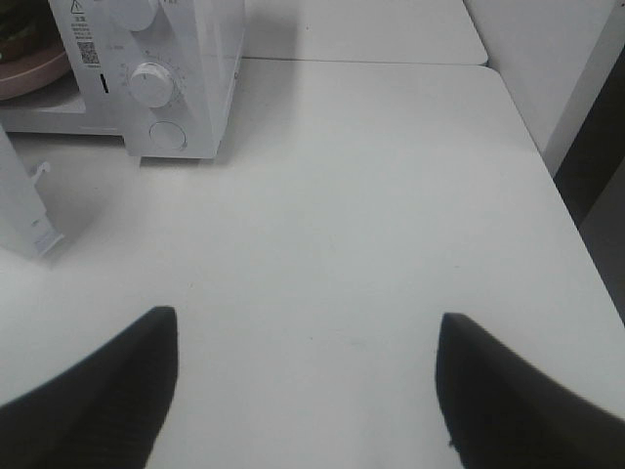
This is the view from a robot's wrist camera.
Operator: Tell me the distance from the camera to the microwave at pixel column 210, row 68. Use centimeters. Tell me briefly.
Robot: Somewhere near 44.9 centimetres.
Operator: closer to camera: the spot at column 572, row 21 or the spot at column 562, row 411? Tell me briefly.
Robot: The closer one is the spot at column 562, row 411.
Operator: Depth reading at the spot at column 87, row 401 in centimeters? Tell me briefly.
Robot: It's roughly 7.2 centimetres from the lens.
